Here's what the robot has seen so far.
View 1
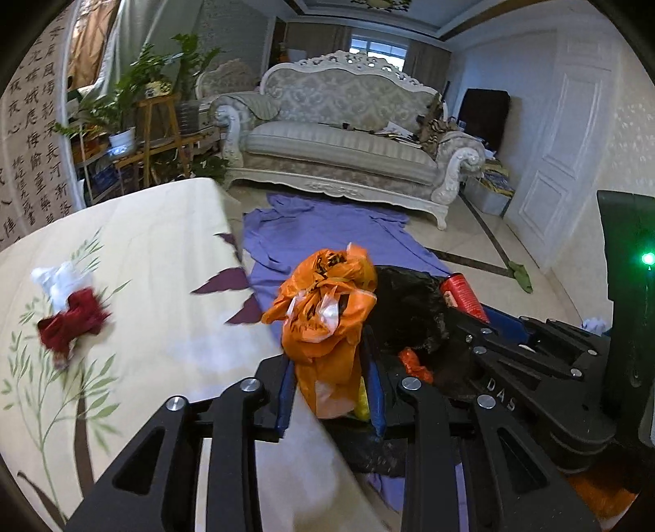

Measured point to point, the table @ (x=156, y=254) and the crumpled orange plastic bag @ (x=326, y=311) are 20.0 cm apart.
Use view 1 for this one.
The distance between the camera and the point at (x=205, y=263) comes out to 20.2 cm.
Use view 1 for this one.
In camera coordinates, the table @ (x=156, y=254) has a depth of 20.0 cm.
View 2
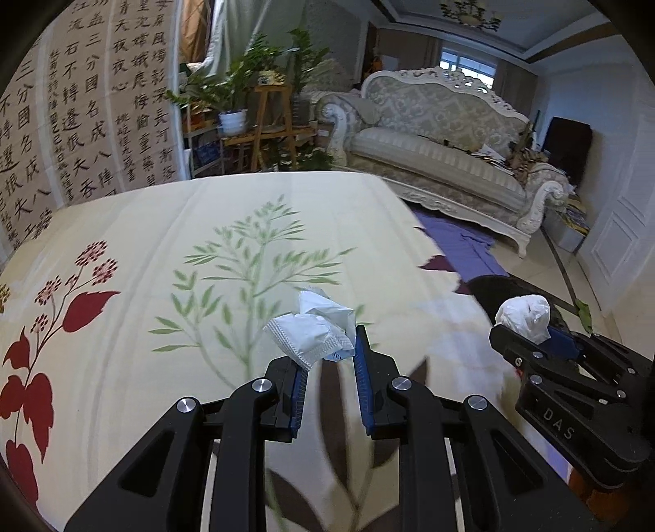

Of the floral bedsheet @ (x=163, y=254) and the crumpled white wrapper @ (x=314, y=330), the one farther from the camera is the floral bedsheet.
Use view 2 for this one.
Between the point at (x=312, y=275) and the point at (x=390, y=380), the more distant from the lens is the point at (x=312, y=275).
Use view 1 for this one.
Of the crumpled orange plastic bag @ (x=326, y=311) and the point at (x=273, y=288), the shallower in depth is the crumpled orange plastic bag @ (x=326, y=311).
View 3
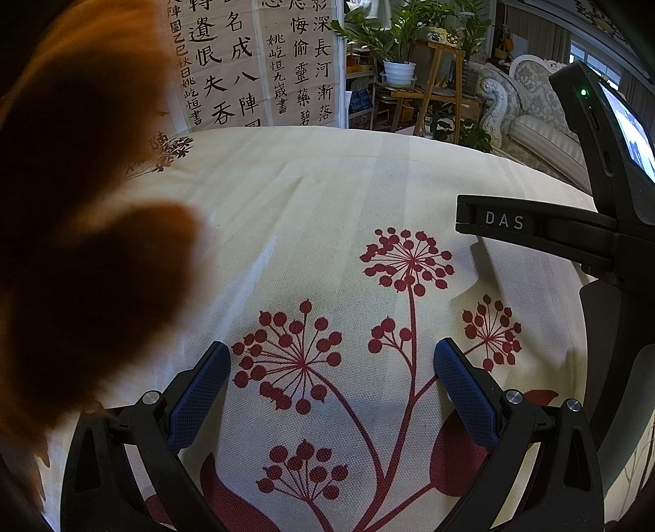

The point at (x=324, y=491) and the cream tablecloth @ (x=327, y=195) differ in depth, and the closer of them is the point at (x=324, y=491).
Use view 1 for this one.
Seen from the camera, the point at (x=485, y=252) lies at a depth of 157.8 cm.
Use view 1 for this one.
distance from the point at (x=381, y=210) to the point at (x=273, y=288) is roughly 98.6 cm
